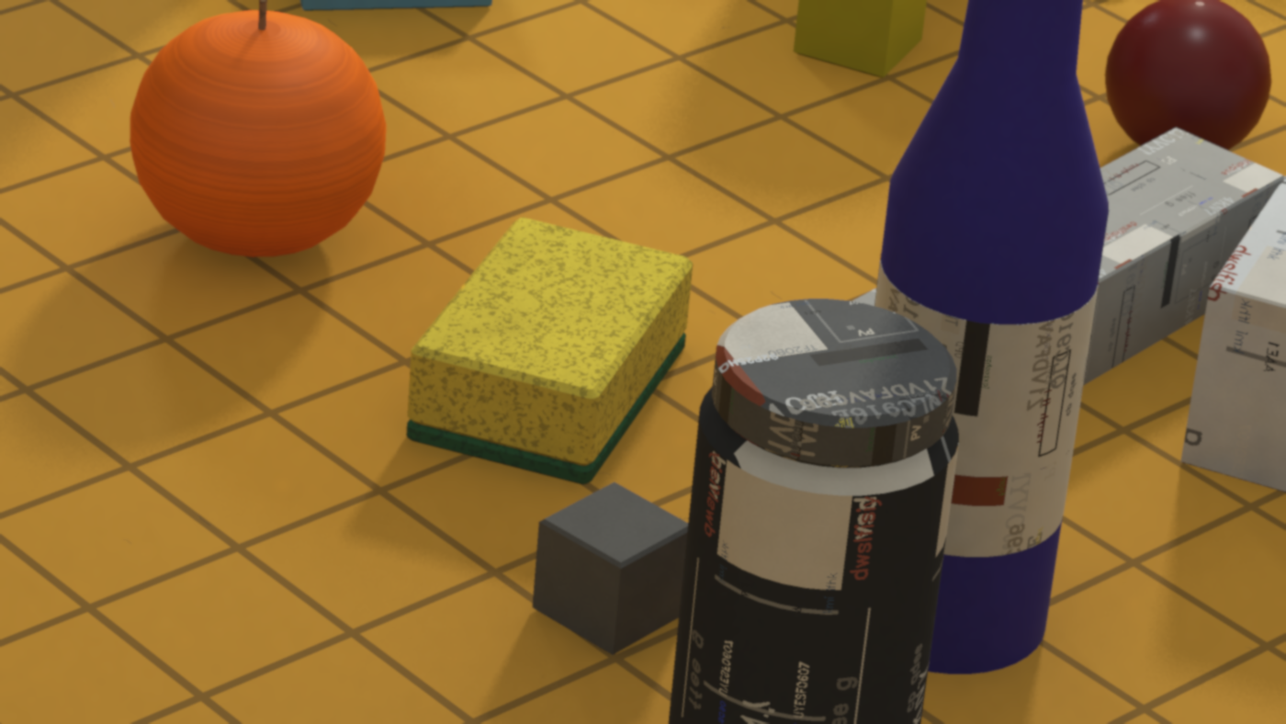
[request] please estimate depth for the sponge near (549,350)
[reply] Roughly 1.32 metres
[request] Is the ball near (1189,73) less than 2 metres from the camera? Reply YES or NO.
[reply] YES
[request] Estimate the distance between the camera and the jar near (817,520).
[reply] Roughly 1.09 metres
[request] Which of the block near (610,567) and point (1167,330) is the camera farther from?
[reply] Point (1167,330)
